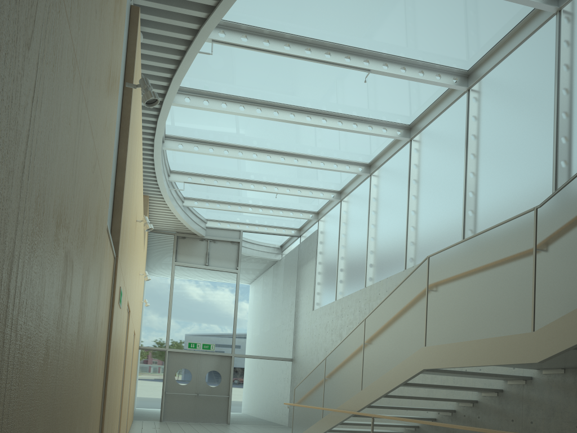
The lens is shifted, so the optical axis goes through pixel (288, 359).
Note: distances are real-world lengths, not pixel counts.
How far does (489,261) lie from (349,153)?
6812 millimetres

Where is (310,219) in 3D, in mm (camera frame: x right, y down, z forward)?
(629, -4082, 13883)

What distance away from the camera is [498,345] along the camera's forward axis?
13.4 ft

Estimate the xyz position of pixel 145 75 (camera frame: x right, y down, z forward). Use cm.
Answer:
(-202, -400, 673)

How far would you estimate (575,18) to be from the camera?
5.56 meters

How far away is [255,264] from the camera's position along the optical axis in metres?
15.1

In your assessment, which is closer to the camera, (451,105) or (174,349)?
(451,105)

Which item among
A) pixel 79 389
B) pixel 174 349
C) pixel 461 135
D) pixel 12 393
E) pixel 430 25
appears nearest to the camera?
pixel 12 393

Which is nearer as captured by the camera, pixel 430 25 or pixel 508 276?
pixel 508 276

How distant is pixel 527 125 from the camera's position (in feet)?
20.2

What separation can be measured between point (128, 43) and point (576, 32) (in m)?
5.06

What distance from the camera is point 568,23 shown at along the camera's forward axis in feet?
18.6

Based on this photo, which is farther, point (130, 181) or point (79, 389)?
point (130, 181)

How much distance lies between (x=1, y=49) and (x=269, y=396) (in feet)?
47.0

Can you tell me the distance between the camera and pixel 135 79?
4022 millimetres

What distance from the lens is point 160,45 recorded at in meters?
6.03

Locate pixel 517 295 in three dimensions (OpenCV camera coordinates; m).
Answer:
(1.89, -0.53, 3.94)

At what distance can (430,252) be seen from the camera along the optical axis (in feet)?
26.7

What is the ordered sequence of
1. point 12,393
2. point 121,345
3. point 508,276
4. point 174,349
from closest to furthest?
1. point 12,393
2. point 508,276
3. point 121,345
4. point 174,349

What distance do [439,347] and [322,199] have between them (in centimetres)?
901

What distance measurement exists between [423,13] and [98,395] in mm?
6273

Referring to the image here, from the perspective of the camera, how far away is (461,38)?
6.62 m

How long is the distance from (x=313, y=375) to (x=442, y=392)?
2.30m
